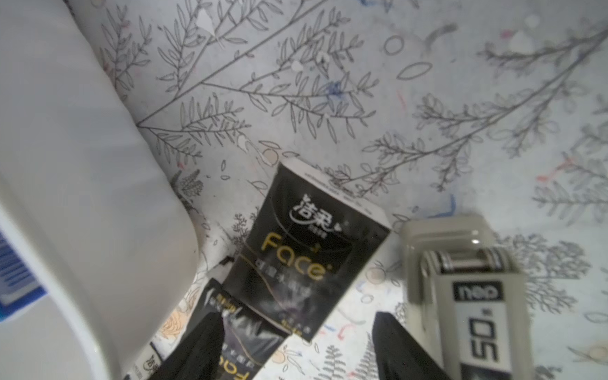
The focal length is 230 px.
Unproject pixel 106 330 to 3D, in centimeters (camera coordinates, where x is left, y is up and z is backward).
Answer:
(5.7, -3.8, -6.5)

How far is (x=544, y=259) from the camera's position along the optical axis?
0.10 metres

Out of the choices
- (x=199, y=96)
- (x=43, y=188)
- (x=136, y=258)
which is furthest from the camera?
(x=199, y=96)

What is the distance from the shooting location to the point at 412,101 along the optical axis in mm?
89

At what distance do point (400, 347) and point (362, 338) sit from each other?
58 millimetres

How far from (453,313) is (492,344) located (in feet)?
0.04

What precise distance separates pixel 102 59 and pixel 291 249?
12.2 centimetres

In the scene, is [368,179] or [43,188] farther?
[368,179]

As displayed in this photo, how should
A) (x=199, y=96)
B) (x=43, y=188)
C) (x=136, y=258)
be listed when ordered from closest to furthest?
(x=43, y=188) → (x=136, y=258) → (x=199, y=96)

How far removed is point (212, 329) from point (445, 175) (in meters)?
0.10

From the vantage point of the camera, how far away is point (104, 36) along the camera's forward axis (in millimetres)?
105

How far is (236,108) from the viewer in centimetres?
10.2

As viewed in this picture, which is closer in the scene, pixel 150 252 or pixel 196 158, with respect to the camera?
pixel 150 252

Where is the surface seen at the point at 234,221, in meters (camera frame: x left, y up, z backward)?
(0.036, -0.015, -0.120)

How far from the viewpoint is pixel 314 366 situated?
5.40 inches

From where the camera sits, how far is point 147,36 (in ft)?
0.33

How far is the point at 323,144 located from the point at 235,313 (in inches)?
3.21

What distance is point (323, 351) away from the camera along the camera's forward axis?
0.435 feet

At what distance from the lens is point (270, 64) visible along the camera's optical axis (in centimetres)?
9.4

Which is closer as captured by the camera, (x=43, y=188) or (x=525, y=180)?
(x=43, y=188)

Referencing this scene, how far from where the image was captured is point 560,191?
8.8cm

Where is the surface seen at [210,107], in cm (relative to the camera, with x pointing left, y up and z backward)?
(4.2, 3.5, -10.4)
